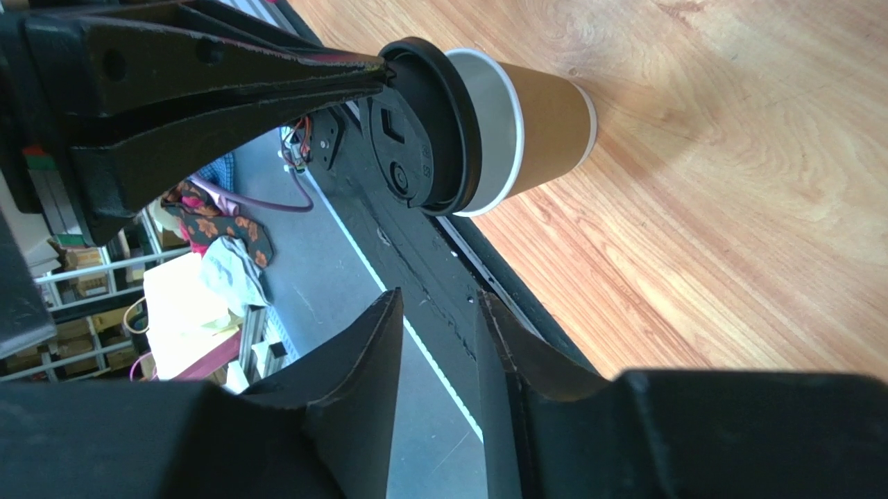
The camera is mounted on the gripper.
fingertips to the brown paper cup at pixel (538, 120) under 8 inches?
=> yes
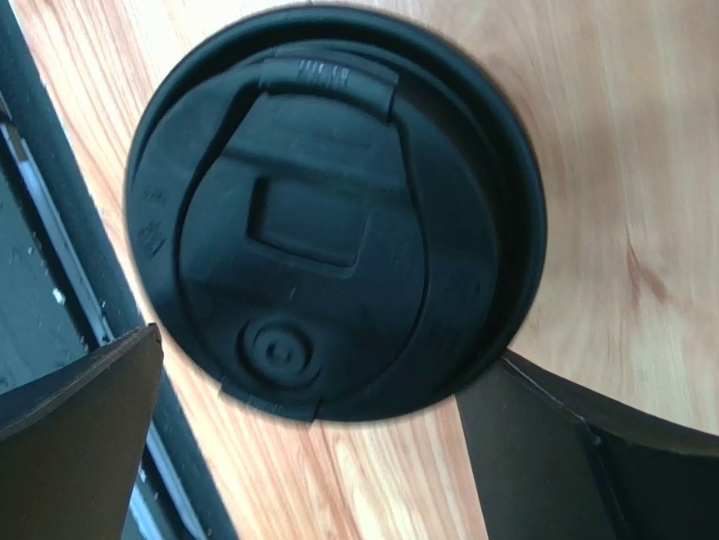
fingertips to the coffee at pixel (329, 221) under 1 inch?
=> no
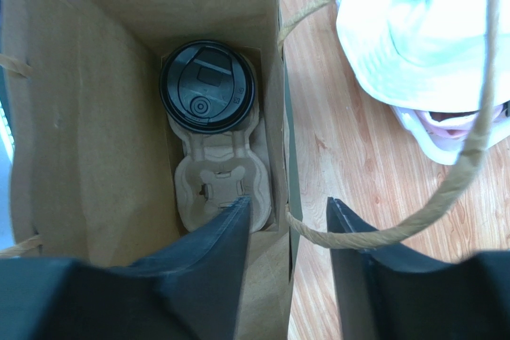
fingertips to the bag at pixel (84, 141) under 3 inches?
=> no
